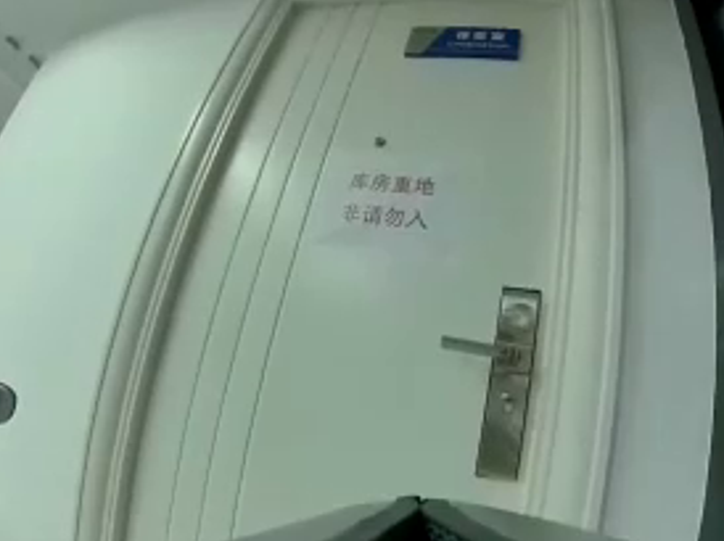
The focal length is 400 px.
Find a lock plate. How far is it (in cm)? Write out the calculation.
Position in the image: (508, 378)
Edges: (496, 475), (521, 290)
Span in pixels = sqrt((521 - 496)^2 + (475 - 290)^2) = 187 px
True span: about 33.7 cm
Distance from the camera = focal length * true span / span in pixels = 400 * 33.7 / 187 = 72.1 cm
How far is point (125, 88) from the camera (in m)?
1.08
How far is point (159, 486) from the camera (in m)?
0.71
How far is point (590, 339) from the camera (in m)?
0.65
